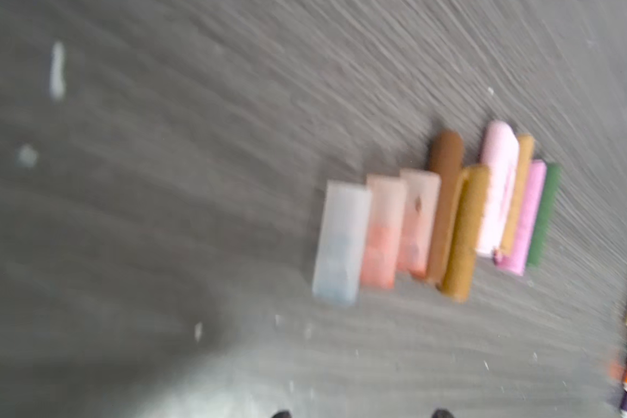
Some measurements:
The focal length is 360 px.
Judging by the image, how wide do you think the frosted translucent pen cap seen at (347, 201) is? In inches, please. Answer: 0.6
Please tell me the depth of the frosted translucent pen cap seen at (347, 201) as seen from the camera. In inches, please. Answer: 4.7
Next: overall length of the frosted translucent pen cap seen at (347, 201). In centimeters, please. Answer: 3.8
